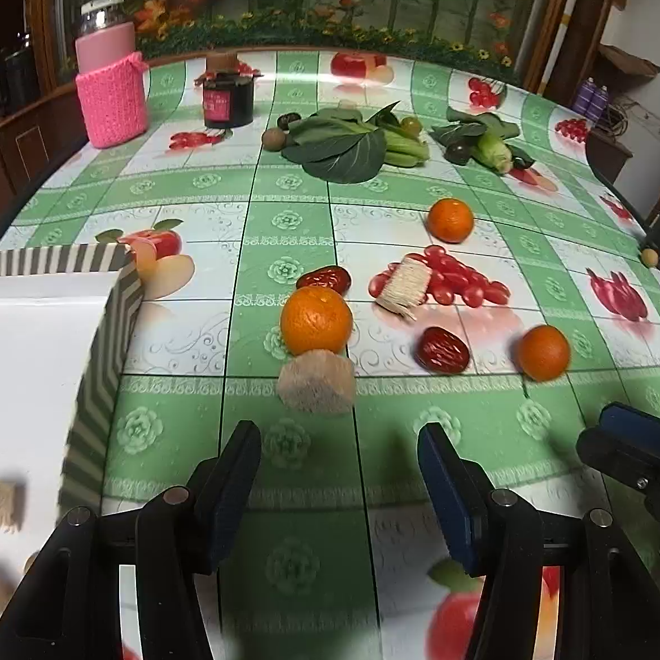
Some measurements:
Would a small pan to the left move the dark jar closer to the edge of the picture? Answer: No.
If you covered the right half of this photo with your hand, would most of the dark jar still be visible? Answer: Yes.
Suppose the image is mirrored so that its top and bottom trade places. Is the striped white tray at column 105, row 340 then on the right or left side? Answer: Left.
